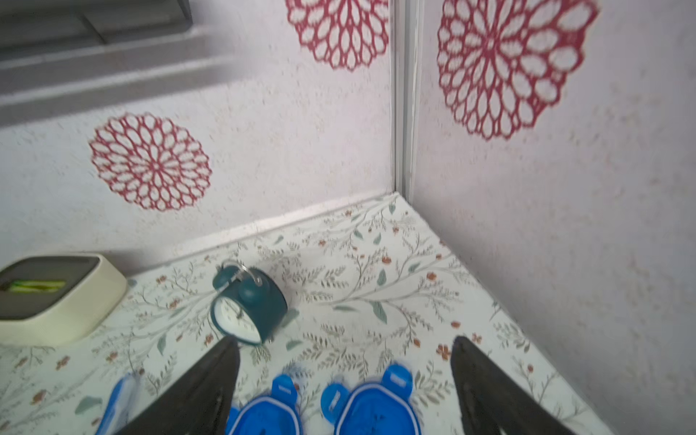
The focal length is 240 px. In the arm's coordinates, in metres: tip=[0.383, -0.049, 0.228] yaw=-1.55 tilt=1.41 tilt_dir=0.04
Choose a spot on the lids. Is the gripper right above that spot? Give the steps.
Lids: at (376, 410)
Spot straight below the gripper: below the image
Error right in the image ≈ -0.001 m
Error up in the image ≈ 0.050 m
Image right, in the arm's axes = (cos(yaw), sin(yaw)) = (cos(-1.55), sin(-1.55)) = (0.021, -1.000)
Image up, in the arm's axes = (-sin(yaw), cos(yaw)) = (1.000, 0.021)
Move = error right × image right + error up × image up = -0.001 × (0.021, -1.000) + 0.050 × (1.000, 0.021) = (0.050, 0.002) m
Target = tip + move = (0.383, -0.049) + (0.050, 0.002) = (0.433, -0.047) m
Length of the move = √(0.050² + 0.002²) = 0.050 m
Lined up (within 0.02 m)? 0.050 ≥ 0.02, so no
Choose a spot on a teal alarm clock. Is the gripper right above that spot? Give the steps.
Teal alarm clock: at (244, 305)
Spot straight below the gripper: below the image
Error right in the image ≈ -0.146 m
Error up in the image ≈ 0.130 m
Image right, in the arm's axes = (cos(yaw), sin(yaw)) = (cos(-1.55), sin(-1.55)) = (0.021, -1.000)
Image up, in the arm's axes = (-sin(yaw), cos(yaw)) = (1.000, 0.021)
Move = error right × image right + error up × image up = -0.146 × (0.021, -1.000) + 0.130 × (1.000, 0.021) = (0.127, 0.149) m
Target = tip + move = (0.383, -0.049) + (0.127, 0.149) = (0.510, 0.100) m
Length of the move = √(0.127² + 0.149²) = 0.196 m
Lined up (within 0.02 m)? 0.196 ≥ 0.02, so no
